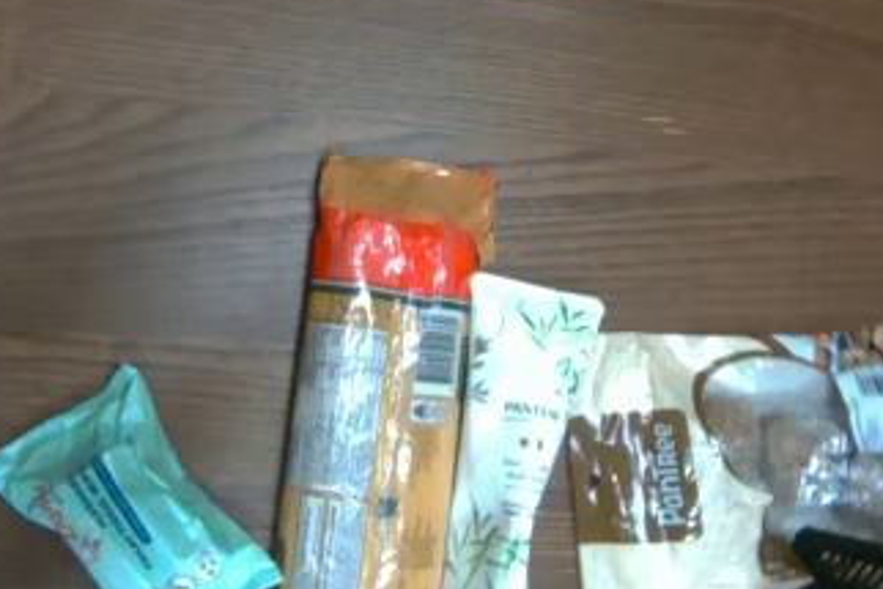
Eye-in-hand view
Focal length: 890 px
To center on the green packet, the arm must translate left.
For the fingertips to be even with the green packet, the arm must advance 238 mm.
